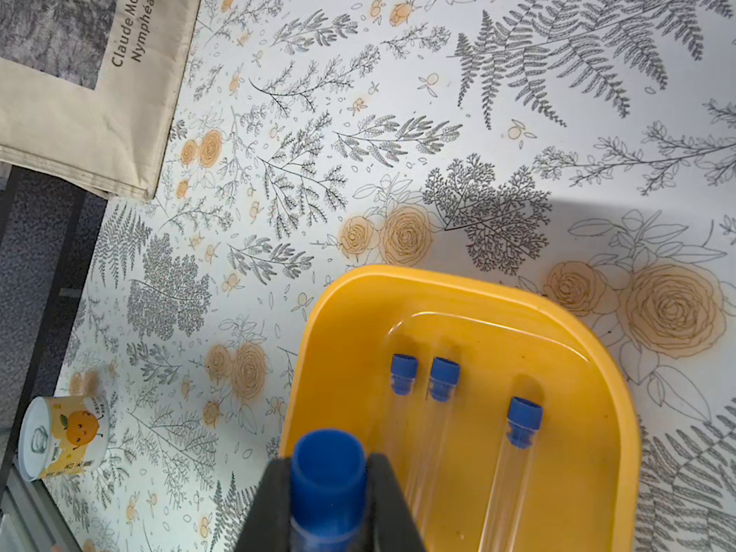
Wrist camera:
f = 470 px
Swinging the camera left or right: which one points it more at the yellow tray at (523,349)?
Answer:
right
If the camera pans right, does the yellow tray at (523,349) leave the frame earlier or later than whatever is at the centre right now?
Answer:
later
